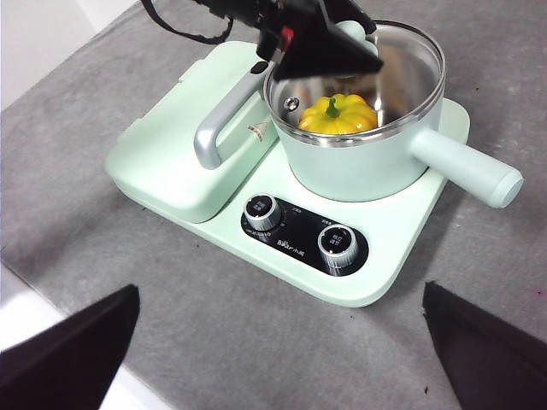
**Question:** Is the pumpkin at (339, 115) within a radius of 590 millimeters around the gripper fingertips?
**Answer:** Yes

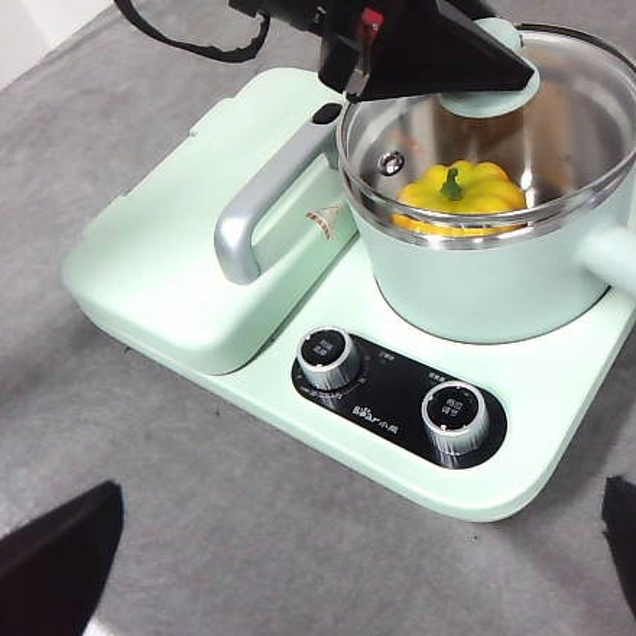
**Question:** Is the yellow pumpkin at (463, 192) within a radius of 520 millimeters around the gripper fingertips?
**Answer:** Yes

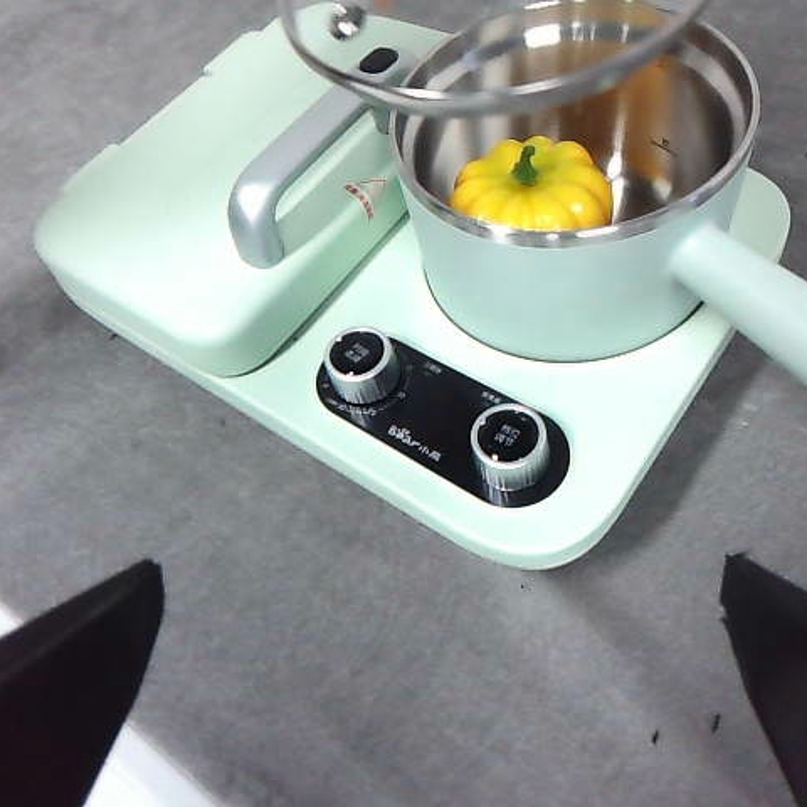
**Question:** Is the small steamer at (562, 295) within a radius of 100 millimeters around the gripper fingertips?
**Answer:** No

